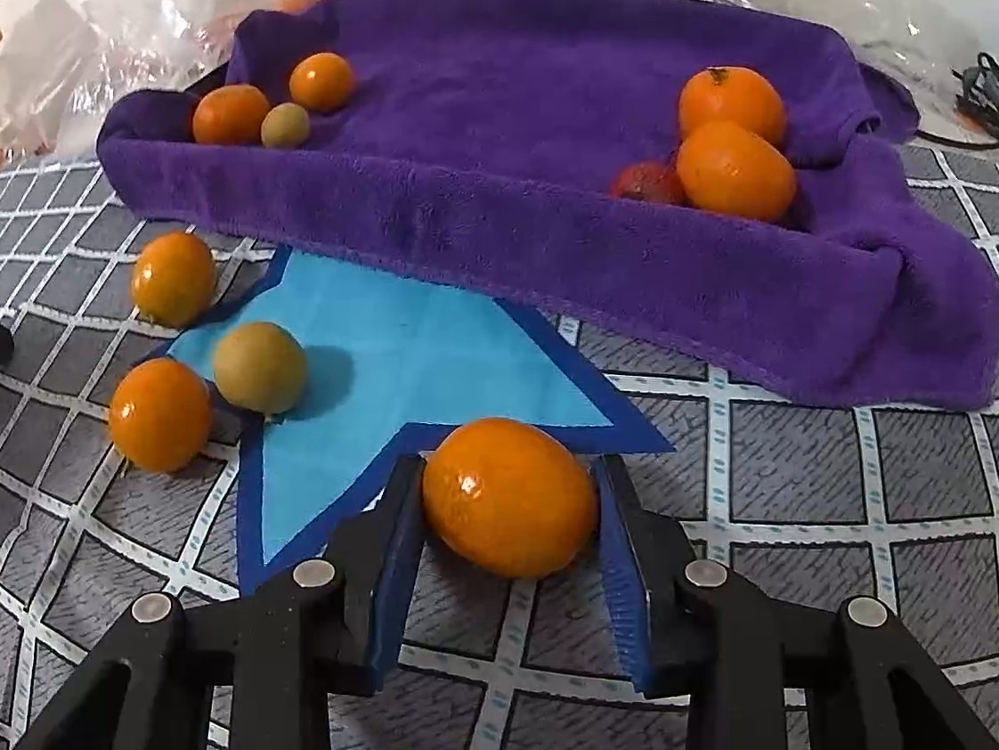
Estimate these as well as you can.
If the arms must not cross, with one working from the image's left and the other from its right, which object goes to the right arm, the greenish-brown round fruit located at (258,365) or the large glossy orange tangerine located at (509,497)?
The large glossy orange tangerine
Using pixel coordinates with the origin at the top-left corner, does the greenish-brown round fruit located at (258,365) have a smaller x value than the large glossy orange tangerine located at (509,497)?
Yes
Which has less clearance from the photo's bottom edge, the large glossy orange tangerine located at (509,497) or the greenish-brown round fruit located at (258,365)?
The large glossy orange tangerine
